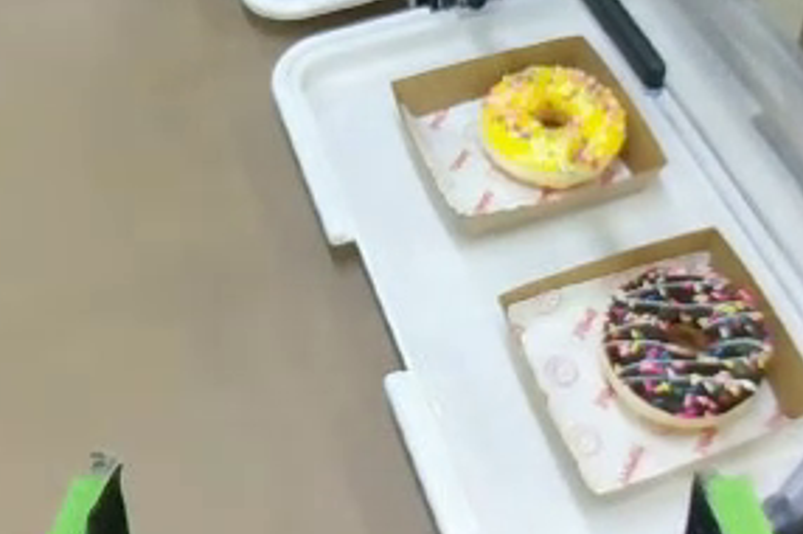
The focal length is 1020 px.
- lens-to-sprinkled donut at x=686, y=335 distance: 526mm
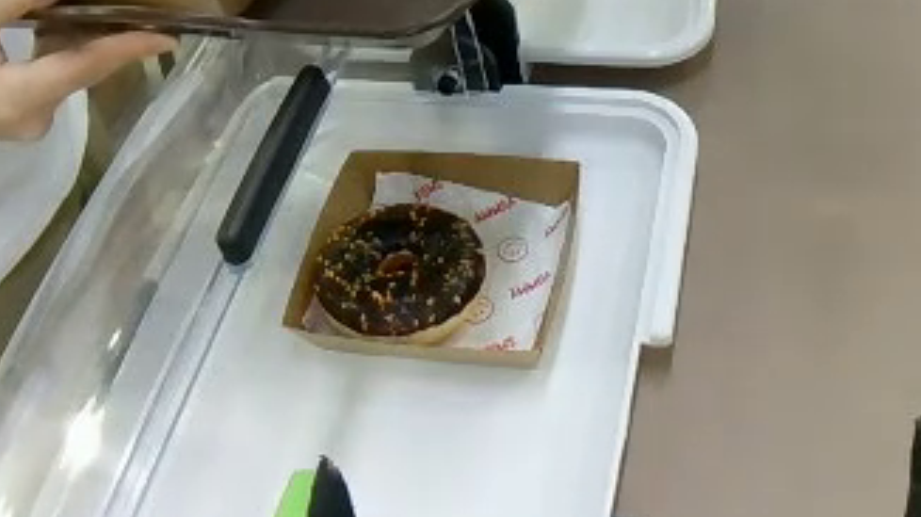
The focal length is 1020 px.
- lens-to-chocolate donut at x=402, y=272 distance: 546mm
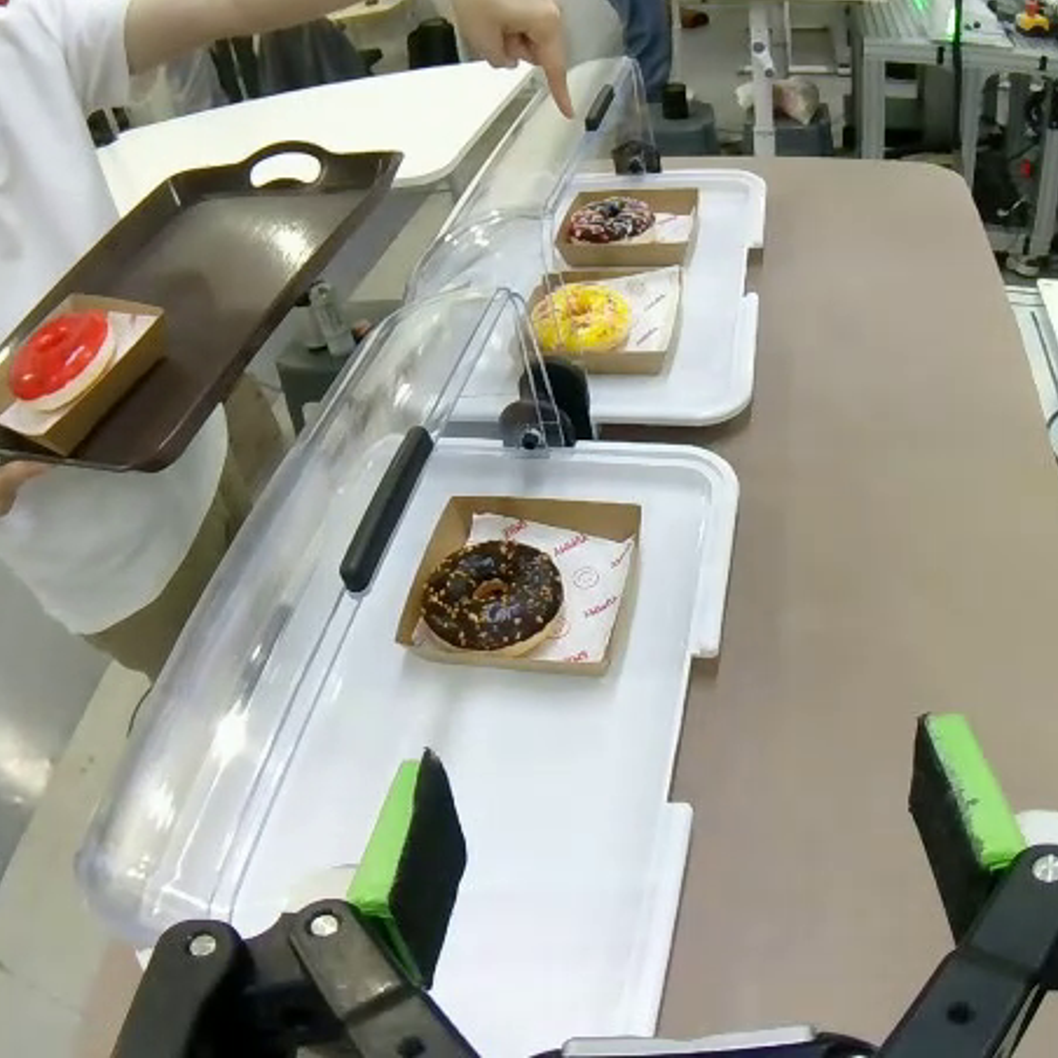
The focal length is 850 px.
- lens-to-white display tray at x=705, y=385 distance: 699mm
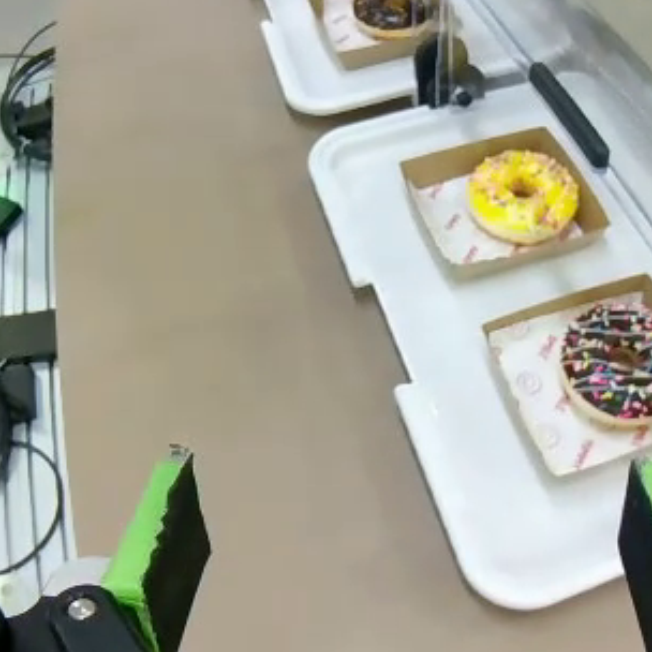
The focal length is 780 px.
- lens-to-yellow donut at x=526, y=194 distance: 653mm
